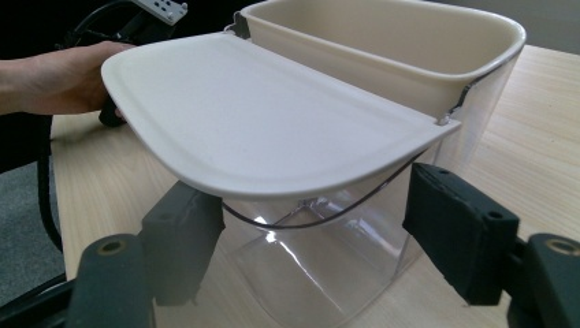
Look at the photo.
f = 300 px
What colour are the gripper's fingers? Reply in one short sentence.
The gripper's fingers are black.
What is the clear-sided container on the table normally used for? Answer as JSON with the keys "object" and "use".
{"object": "clear-sided container", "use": "holding or storing things"}
I'd like to know the distance between the bin at x=383, y=41 and pixel x=212, y=272. (in cm)
19.8 centimeters
How far does the camera sit from pixel x=565, y=144, in cm?
27.0 centimeters
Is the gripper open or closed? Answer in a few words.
It is open.
Work out how far the bin at x=383, y=41 is from the camera's viewpoint. (in cm)
20.0 centimeters
